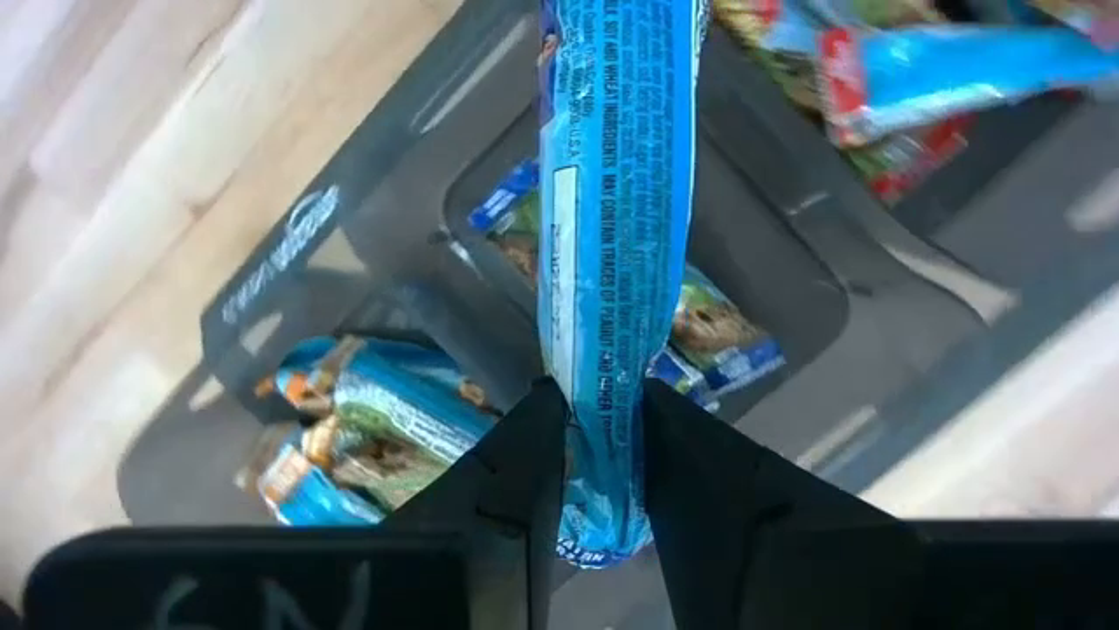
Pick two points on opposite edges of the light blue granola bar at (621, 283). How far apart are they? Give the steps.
Actual span ≈ 2.5 cm
Edges: (537, 282), (680, 284)
Span in pixels = √((680 − 537)² + (284 − 282)²) = 143 px
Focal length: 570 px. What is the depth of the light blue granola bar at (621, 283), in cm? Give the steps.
Depth = focal length × actual span ÷ span in pixels = 570 × 2.5 ÷ 143 = 10.0 cm
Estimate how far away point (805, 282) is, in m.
0.259
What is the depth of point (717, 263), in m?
0.261
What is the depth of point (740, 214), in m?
0.258
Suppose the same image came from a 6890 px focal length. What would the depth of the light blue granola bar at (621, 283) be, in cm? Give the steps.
Depth = focal length × actual span ÷ span in pixels = 6890 × 2.5 ÷ 143 = 120.5 cm
